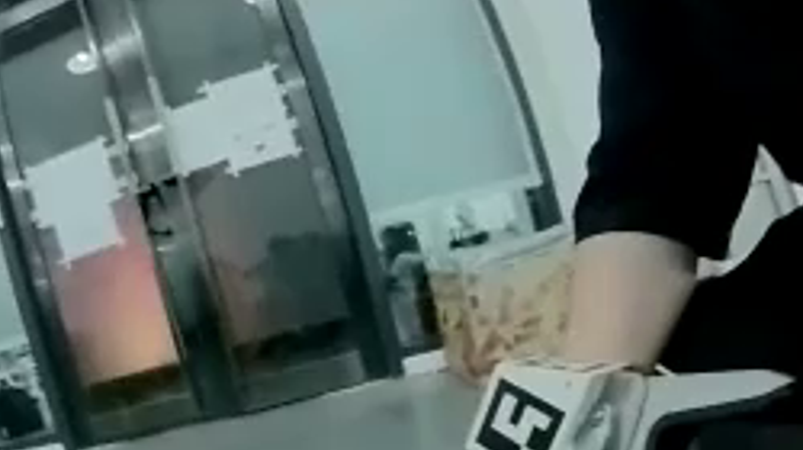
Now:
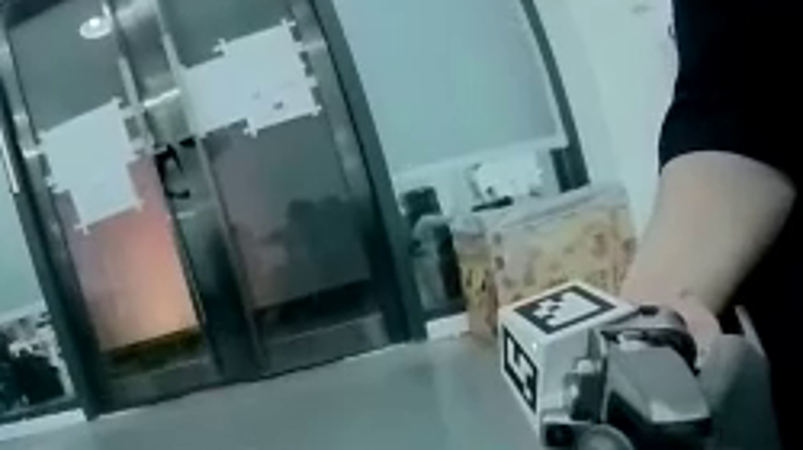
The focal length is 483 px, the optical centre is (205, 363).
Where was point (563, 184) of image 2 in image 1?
[538, 223]
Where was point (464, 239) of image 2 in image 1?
[439, 278]
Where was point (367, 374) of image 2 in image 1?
[346, 411]
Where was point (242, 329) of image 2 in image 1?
[222, 365]
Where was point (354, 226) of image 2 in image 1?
[333, 263]
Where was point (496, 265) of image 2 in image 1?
[471, 304]
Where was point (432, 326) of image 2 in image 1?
[409, 362]
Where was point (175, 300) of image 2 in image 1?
[155, 336]
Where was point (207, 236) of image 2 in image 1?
[188, 272]
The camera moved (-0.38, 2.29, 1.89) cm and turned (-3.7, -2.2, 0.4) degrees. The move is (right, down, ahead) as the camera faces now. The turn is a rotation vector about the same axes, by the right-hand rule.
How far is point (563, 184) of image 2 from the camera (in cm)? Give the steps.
In image 1: (538, 223)
Lens distortion: too large to triangulate
Depth: about 182.7 cm
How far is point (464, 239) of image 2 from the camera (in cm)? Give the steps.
In image 1: (439, 278)
Lens distortion: too large to triangulate
Depth: about 174.6 cm
